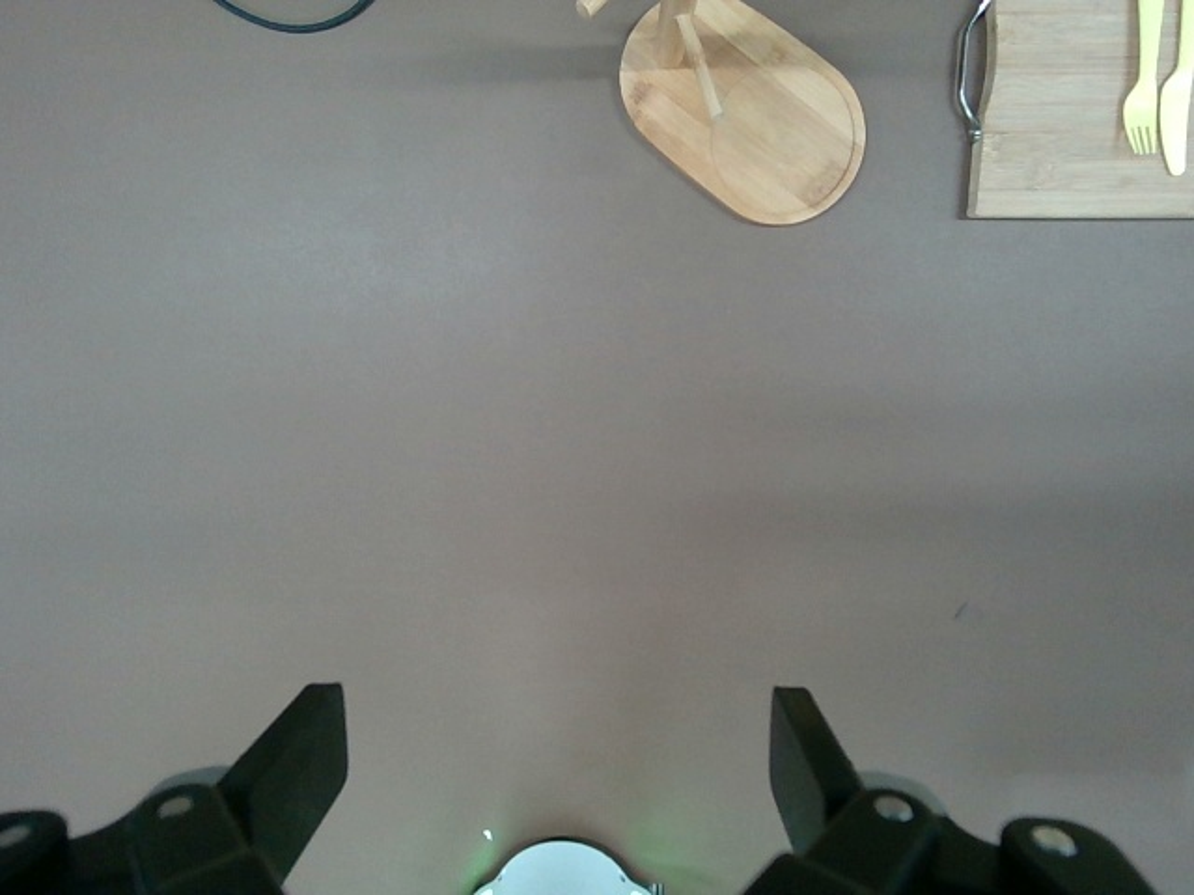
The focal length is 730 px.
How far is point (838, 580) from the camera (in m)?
0.681
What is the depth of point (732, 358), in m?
0.644
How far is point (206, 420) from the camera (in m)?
0.662
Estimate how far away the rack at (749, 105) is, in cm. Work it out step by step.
Physical span ≈ 13.7 cm
Edge pixels: (687, 175), (795, 39)
Apparent span = √((795 - 687)² + (175 - 39)²) = 174 px
Depth = focal length · physical span / apparent span = 730 · 13.7 / 174 = 57.5 cm
